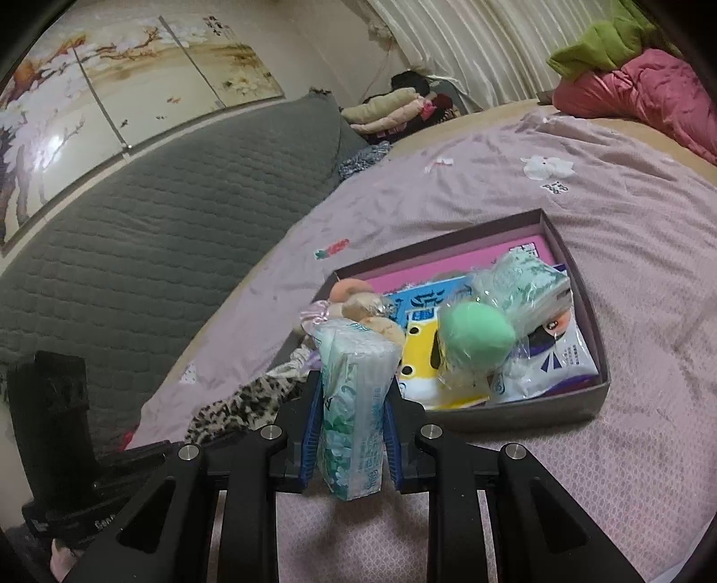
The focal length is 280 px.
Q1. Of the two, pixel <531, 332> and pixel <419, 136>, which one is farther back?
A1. I think pixel <419, 136>.

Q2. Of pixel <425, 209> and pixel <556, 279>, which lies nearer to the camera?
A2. It's pixel <556, 279>.

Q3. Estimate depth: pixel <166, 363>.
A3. 0.554 metres from the camera.

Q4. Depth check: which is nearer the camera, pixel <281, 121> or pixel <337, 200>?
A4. Pixel <337, 200>, it seems.

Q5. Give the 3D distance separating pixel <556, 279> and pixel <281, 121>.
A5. Straight line: 1.359 metres.

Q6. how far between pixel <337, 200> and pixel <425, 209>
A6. Estimated: 0.409 metres.

